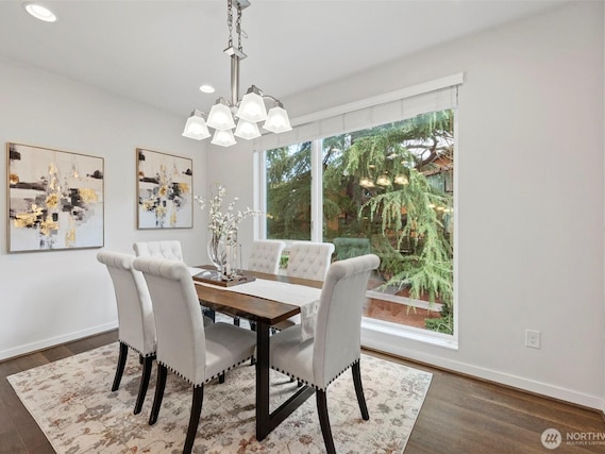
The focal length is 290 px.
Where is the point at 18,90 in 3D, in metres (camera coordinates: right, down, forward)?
(-2.57, -1.23, 2.62)

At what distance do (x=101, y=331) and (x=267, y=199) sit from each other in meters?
2.38

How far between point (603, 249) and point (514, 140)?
0.89 m

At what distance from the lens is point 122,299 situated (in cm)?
193

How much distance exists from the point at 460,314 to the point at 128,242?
3.53 meters

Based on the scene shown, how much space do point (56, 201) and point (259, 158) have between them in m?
2.19

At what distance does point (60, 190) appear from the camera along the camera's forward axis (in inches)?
113

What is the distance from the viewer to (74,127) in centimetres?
299

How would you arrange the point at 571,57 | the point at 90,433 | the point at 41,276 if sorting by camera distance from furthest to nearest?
the point at 41,276, the point at 571,57, the point at 90,433

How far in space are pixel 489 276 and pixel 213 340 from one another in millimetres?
2044

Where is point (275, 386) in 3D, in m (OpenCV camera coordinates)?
(-0.19, 1.16, 2.13)

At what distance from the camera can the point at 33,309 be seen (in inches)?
107

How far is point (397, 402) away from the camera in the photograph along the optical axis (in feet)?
6.44

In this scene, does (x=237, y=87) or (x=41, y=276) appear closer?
(x=237, y=87)

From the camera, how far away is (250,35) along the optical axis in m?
2.28

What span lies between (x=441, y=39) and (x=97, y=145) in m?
3.48

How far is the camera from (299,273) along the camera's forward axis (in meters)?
2.67

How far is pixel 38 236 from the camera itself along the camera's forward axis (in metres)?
2.74

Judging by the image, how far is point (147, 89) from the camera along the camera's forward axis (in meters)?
3.19

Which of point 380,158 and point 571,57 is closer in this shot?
point 571,57

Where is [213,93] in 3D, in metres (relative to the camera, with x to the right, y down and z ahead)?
(-1.00, -1.50, 3.27)

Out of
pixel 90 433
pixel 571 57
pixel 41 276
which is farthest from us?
pixel 41 276
